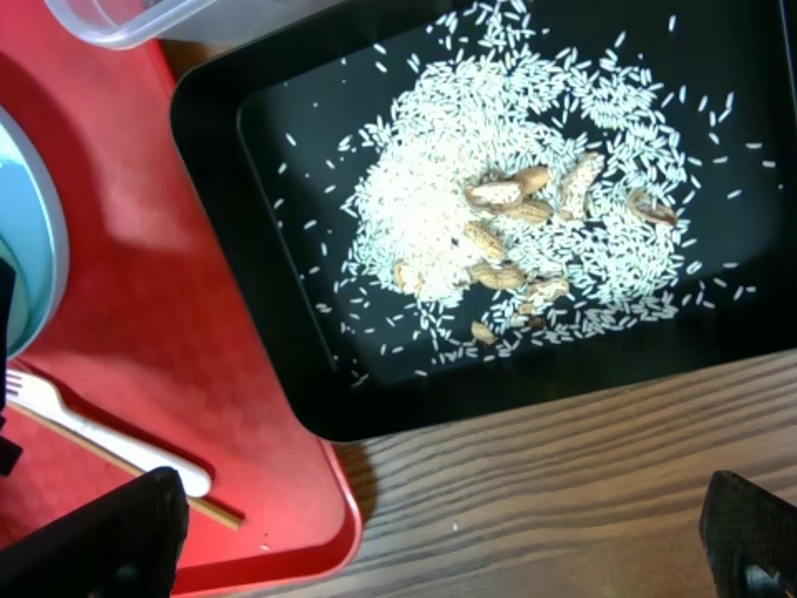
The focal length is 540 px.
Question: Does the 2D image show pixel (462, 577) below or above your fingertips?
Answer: below

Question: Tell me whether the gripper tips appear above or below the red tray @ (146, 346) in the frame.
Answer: below

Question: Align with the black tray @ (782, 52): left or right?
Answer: right

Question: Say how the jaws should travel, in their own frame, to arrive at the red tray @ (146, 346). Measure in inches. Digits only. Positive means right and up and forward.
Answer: -7.0, -3.4, 8.0

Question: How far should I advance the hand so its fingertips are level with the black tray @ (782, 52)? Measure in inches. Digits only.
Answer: 6.8

